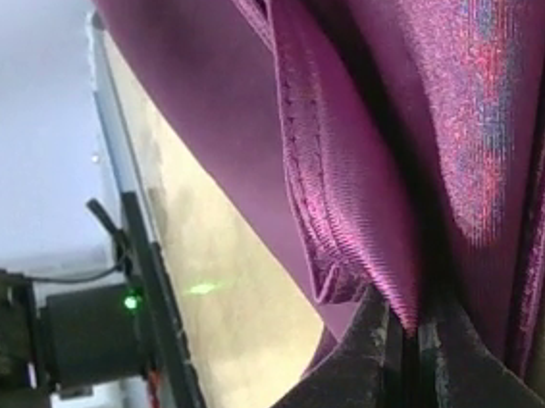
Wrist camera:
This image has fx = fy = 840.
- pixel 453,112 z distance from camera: 0.124 m
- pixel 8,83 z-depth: 0.764 m
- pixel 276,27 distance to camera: 0.163 m
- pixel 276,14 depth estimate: 0.165 m
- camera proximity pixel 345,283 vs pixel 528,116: Pixel 528,116
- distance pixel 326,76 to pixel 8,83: 0.662 m
